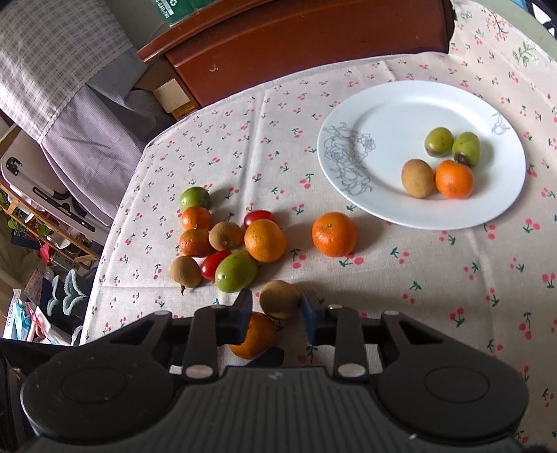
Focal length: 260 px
depth from camera for the surface at [312, 410]
In centimetres, please. Tell me briefly.
Answer: Depth: 4.4 cm.
Depth estimate for the surface at [376, 136], please. In centimetres, please. Tell me briefly.
Answer: Around 22.7 cm.
depth from camera for the surface at [339, 207]
In centimetres, please. Tell me briefly.
Answer: The depth is 20.8 cm.
How far does the camera sit from the surface at [381, 263] in centimetres? Tell me briefly.
Answer: Roughly 16.9 cm from the viewpoint.
For the surface at [228, 248] and the surface at [295, 154], which is farther from the camera? Tell me briefly.
Answer: It's the surface at [295, 154].
Find the depth of the surface at [165, 334]. In centimetres, please. Tell me briefly.
Answer: Estimated at 7.7 cm.
Give the 3D distance separating the surface at [339, 207] and the surface at [295, 154]. In centimetres, please. Tell me briefly.
Answer: Best guess: 8.8 cm.
